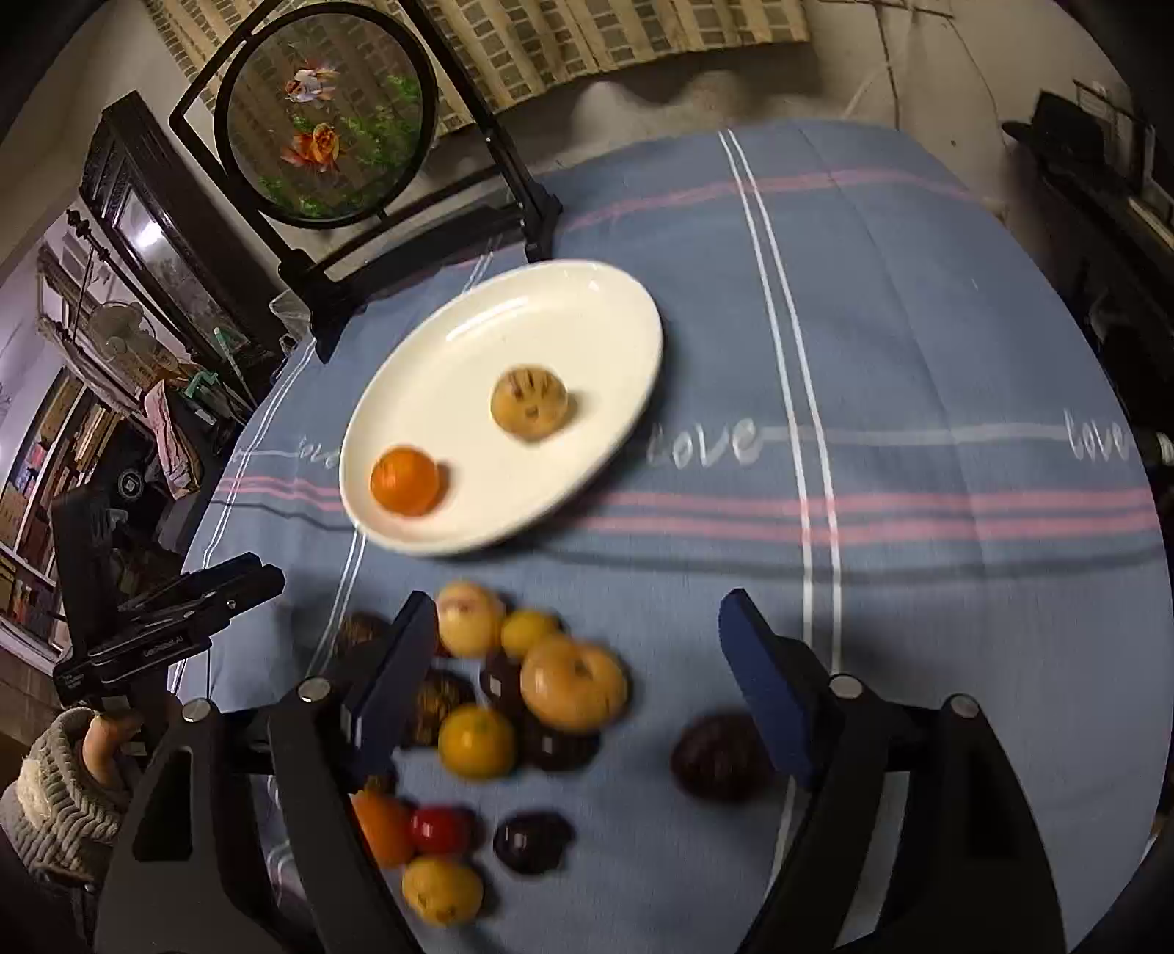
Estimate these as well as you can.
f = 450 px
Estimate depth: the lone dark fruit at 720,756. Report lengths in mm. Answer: 142 millimeters
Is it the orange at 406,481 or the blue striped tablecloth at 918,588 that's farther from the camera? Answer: the orange
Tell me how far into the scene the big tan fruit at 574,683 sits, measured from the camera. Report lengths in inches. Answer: 6.7 inches
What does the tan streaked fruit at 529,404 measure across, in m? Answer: 0.046 meters
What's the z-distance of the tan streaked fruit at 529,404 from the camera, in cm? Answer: 25.3 centimeters
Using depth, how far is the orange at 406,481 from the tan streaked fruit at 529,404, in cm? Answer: 9.1 centimeters
